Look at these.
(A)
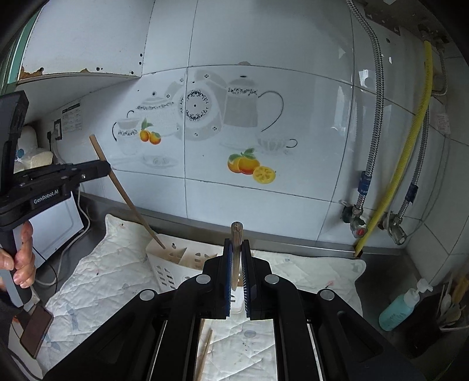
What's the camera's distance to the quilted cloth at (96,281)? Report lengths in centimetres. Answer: 33.5
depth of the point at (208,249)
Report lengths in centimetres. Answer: 33.6
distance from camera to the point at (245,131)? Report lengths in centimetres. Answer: 33.0
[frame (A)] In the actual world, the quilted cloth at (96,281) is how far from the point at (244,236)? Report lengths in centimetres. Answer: 41.2
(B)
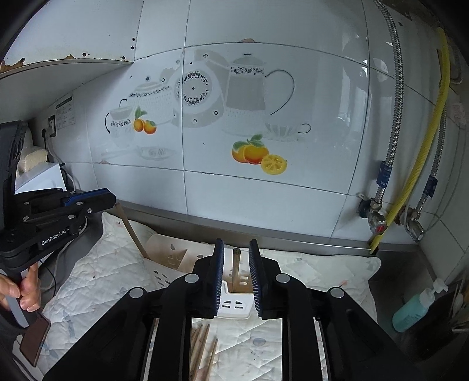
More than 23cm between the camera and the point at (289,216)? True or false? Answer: true
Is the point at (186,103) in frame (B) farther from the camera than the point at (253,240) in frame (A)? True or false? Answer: false
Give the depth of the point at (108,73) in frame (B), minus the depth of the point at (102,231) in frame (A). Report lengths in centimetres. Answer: -25.6
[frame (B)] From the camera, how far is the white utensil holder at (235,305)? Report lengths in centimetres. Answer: 27.0
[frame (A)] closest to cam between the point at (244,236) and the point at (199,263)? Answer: point at (199,263)
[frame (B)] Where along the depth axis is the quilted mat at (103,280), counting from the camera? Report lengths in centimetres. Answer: 32.4
